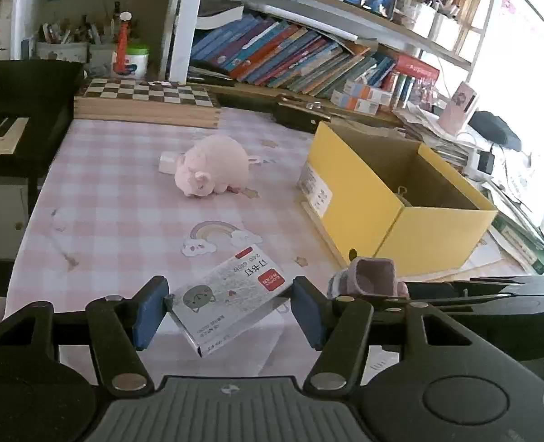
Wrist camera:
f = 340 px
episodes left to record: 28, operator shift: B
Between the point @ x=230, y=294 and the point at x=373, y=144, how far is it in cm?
47.1 cm or so.
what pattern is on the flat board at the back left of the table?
It has a checkered pattern of light and dark squares.
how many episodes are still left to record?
28 episodes
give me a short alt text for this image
Gripper holding a small whitish object over a cluttered table
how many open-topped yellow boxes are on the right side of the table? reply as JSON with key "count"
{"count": 1}
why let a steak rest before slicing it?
Resting helps the meat hold on to its juices so fewer run out when you cut it.
